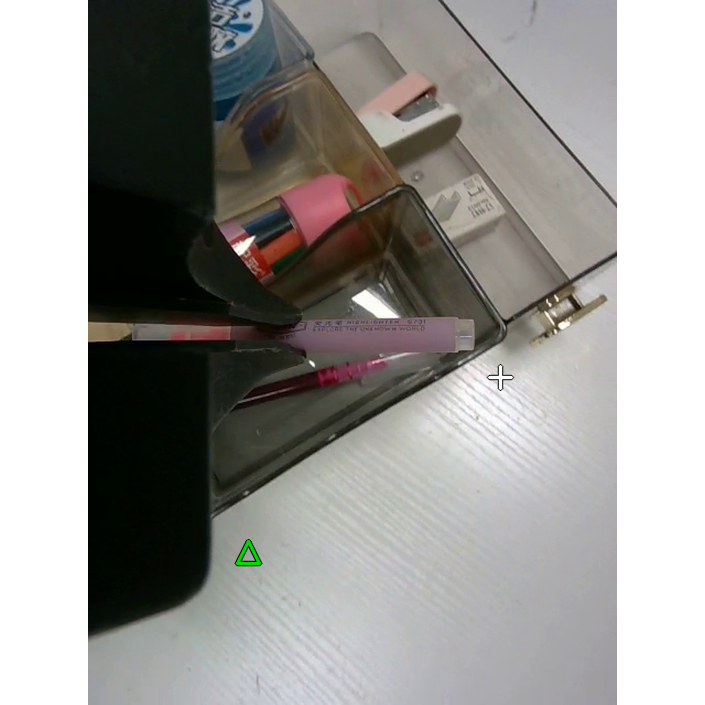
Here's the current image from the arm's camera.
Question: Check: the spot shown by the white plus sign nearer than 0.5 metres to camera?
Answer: Yes

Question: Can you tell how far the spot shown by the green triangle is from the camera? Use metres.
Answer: 0.218 metres

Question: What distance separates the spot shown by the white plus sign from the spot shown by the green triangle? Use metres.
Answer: 0.161 metres

